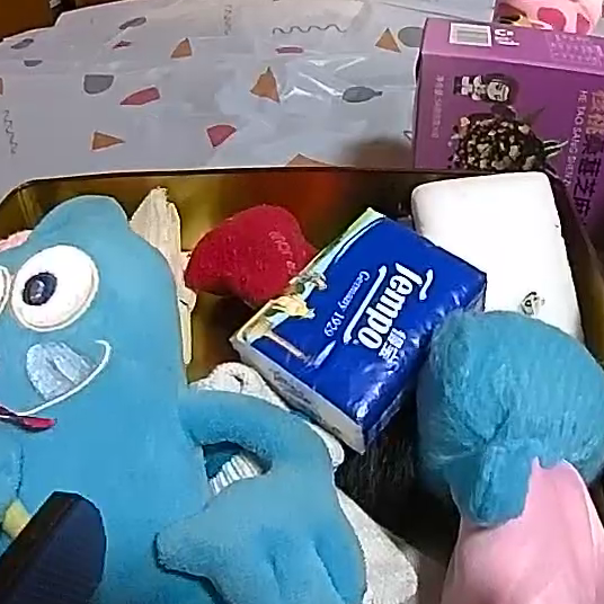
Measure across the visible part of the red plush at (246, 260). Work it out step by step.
True size ≈ 4.8 cm
Endpoints: (213, 294), (293, 215)
Apparent size = √((293 − 213)² + (294 − 215)²) = 112 px
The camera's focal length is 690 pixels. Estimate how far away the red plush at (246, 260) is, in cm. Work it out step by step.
Distance = focal length × true size / apparent size = 690 × 4.8 / 112 = 29.6 cm
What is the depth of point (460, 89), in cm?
31.7
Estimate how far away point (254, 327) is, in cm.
22.1
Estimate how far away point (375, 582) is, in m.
0.184
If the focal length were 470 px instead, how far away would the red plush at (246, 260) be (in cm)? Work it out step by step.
Distance = focal length × true size / apparent size = 470 × 4.8 / 112 = 20.1 cm
